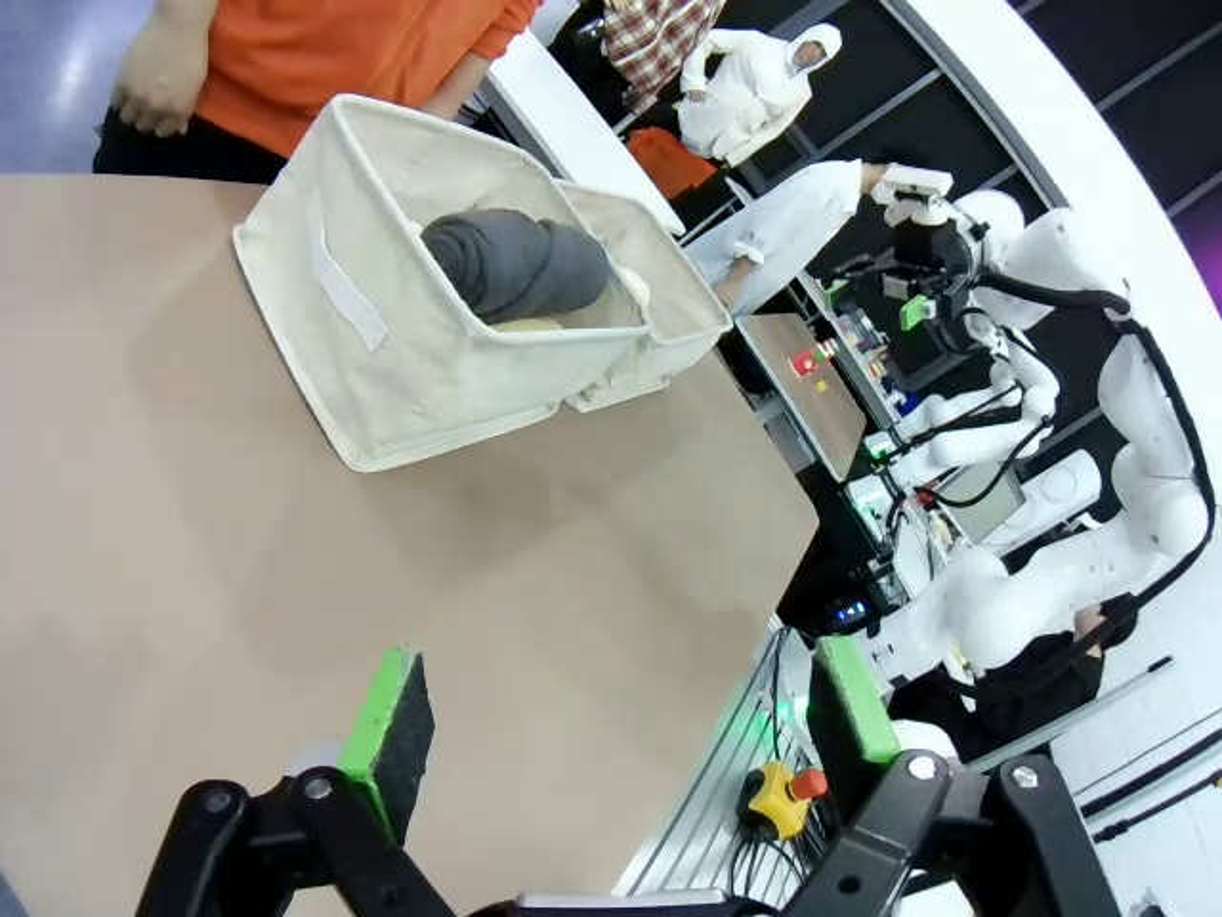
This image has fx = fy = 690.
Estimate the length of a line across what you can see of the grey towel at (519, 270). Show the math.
Real span ≈ 7.9 cm
Opposite edges: (511, 211), (526, 317)
Span in the image = sqrt((526 - 511)^2 + (317 - 211)^2) = 107 px
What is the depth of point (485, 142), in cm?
55.9
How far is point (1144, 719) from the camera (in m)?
2.301
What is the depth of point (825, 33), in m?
2.635
